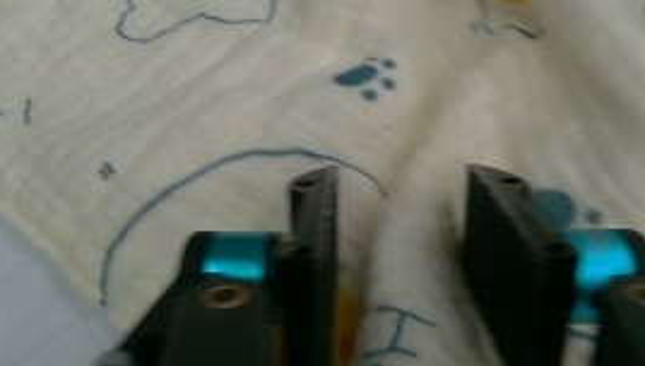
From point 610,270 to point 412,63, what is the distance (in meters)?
0.081

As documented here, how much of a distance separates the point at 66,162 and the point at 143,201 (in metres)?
0.025

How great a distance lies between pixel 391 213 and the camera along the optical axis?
0.330ft

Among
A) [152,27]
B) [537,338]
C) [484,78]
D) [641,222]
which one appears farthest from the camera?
[152,27]

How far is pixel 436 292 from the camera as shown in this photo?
92 mm

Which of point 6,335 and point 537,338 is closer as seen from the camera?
point 537,338

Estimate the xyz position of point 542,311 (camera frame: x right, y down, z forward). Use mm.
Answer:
(32, 19, 74)

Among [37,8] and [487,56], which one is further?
[37,8]

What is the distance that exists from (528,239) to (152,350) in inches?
2.14

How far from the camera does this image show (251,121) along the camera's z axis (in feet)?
0.440

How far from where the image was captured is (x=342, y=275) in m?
0.096

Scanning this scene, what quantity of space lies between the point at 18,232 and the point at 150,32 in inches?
2.61

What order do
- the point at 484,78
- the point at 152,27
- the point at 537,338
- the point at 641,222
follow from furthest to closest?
the point at 152,27, the point at 484,78, the point at 641,222, the point at 537,338

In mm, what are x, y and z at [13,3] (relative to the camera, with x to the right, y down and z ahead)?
(-96, -56, 168)

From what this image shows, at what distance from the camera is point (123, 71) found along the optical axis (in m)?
0.148

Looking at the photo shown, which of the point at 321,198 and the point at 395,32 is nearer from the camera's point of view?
the point at 321,198

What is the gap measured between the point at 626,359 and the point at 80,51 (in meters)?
0.153

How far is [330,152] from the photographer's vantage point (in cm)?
11.8

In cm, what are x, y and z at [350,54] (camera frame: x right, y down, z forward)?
(0.8, -3.5, 14.2)

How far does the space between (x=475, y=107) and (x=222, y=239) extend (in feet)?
0.243

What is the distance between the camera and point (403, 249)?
0.096 meters

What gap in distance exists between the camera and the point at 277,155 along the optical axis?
0.128 m

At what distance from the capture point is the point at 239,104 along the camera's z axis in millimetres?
137
